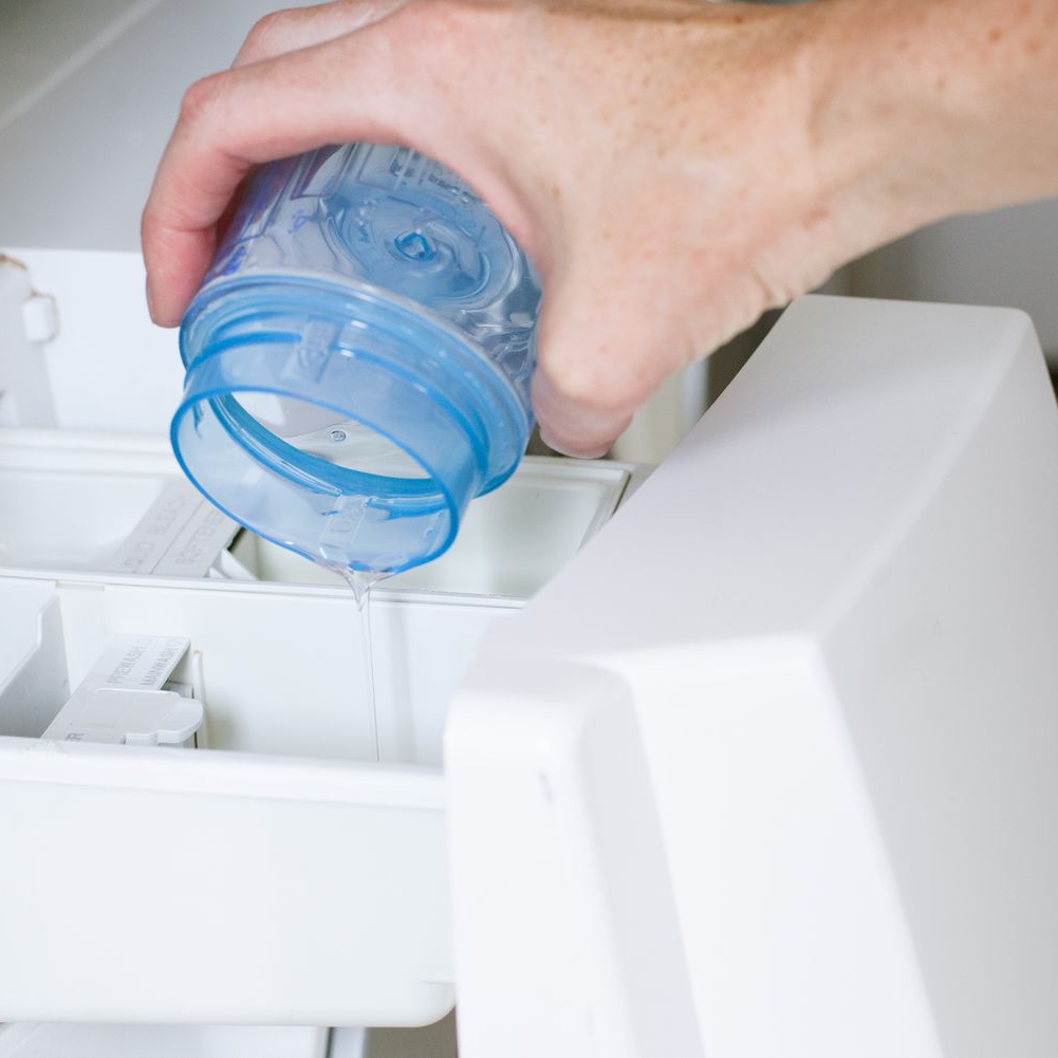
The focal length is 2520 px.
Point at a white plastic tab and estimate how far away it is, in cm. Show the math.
Pixel: (130, 699)
Edges: (41, 737), (189, 648)
Size in the image = sqrt((189 - 41)**2 + (737 - 648)**2) = 173 px
True size ~ 4.2 cm
Depth = focal length * true size / size in the image = 2520 * 4.2 / 173 = 61.2 cm
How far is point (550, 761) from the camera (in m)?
0.484
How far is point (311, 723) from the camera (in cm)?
66.5
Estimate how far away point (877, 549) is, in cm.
53.1
